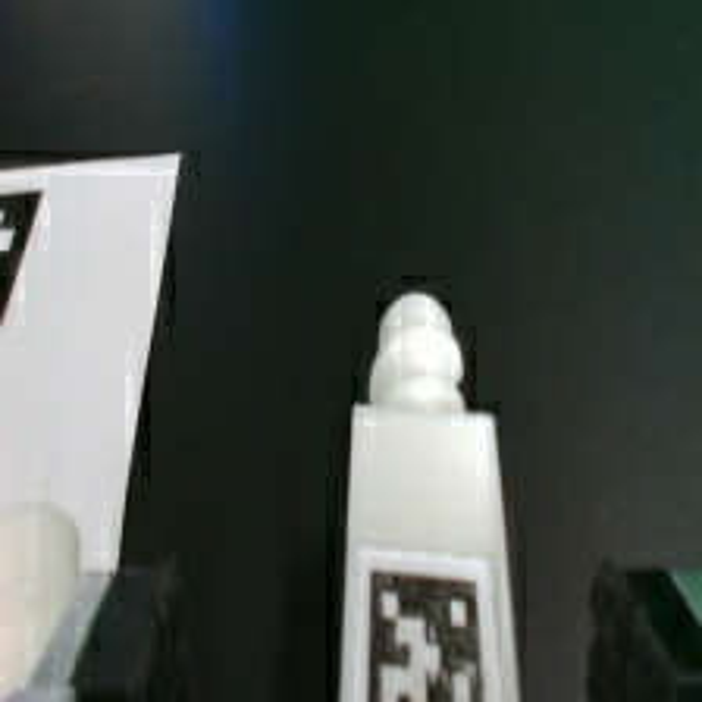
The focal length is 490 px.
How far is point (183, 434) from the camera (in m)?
0.144
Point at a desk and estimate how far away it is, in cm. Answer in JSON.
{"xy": [267, 377], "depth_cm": 15.2}
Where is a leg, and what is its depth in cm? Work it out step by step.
Location: (424, 518)
Edges: (349, 496), (499, 496)
Size in the image = 499 - 349 = 150 px
Real size ≈ 3.0 cm
Depth = focal length × real size / size in the image = 490 × 3.0 / 150 = 9.8 cm
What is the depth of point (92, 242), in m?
0.177
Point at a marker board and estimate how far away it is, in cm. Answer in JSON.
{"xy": [79, 314], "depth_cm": 16.3}
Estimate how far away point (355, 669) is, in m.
0.085
